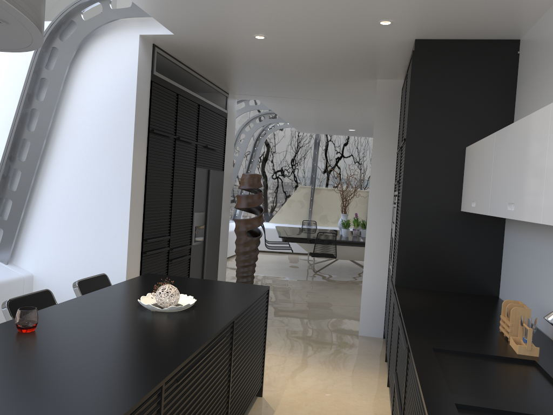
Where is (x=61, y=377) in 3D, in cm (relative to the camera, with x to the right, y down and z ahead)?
(-78, 62, 174)

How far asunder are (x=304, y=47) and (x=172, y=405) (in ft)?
11.1

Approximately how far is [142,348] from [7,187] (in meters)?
3.22

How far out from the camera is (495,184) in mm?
2852

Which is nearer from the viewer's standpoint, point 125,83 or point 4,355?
point 4,355

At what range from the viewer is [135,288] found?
3.28 metres

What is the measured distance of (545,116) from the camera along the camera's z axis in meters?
2.08

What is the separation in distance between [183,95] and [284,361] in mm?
2997

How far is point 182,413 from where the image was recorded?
80.0 inches

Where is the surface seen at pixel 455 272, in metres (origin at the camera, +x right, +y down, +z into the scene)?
(1.46, 0.53, 3.90)

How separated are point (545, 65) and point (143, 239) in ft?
11.9

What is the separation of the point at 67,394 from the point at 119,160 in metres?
3.05

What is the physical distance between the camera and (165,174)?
500 cm

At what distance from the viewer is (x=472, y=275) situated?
3876mm

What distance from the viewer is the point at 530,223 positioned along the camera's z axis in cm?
323

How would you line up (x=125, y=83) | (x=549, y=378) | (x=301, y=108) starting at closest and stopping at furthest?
(x=549, y=378) < (x=125, y=83) < (x=301, y=108)

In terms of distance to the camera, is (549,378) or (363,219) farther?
(363,219)

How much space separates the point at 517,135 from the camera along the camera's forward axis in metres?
2.48

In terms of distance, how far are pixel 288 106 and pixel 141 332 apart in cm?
565

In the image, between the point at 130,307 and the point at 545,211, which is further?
the point at 130,307

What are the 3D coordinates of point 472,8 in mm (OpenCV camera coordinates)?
(1326, -1344, 3235)

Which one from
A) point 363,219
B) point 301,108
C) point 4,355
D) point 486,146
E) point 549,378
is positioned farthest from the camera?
point 363,219

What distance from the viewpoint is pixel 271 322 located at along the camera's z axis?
5742mm
